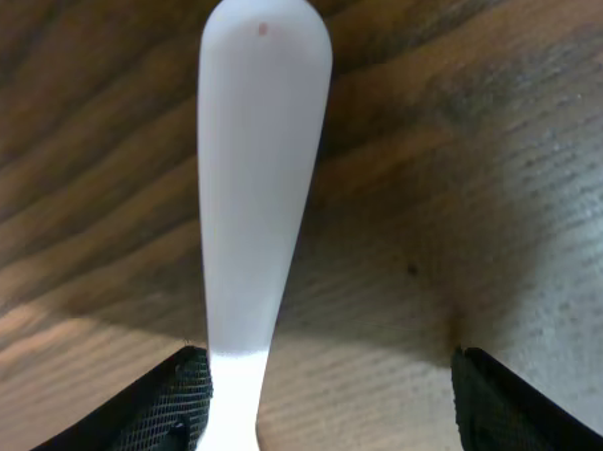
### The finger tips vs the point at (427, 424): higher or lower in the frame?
Higher.

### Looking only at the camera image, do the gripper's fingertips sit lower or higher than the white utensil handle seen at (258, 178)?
Lower.

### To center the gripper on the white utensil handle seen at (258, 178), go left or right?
Left.

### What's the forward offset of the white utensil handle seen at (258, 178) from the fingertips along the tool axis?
About 0.007 meters.

